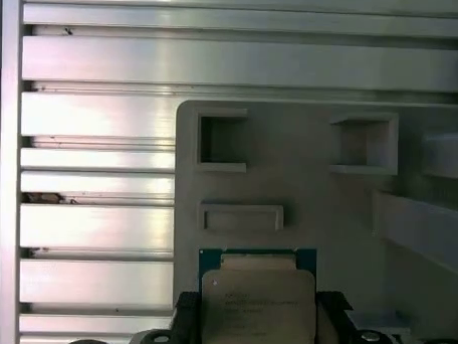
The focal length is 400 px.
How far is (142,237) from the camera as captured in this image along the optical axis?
28.6cm

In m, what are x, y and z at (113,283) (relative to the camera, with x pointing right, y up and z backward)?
(-0.083, -0.079, -0.288)

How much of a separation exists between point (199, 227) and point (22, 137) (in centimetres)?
14.2

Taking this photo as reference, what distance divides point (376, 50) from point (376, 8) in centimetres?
3.0

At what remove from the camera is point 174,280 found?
0.281 metres

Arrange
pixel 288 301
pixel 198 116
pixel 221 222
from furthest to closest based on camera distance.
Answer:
pixel 221 222
pixel 198 116
pixel 288 301

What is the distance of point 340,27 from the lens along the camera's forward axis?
0.916 feet

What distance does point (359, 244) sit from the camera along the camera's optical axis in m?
0.283

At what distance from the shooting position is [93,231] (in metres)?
0.286

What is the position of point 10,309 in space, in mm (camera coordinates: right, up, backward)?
(-155, -98, -287)

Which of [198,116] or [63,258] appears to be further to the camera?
[63,258]

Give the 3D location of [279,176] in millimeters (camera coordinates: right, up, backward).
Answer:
(35, -3, -279)

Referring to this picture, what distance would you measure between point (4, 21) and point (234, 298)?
25.4 centimetres

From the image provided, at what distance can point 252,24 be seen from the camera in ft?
0.913

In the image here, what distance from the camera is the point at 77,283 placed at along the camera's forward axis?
0.945 feet

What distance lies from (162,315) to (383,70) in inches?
9.31

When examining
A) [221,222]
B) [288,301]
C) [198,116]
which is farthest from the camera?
[221,222]

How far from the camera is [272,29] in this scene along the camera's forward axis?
10.98 inches

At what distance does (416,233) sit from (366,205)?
6.1 centimetres

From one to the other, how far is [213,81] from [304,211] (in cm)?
11.2

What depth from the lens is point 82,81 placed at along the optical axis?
27.9 cm

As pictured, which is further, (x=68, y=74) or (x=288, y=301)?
(x=68, y=74)
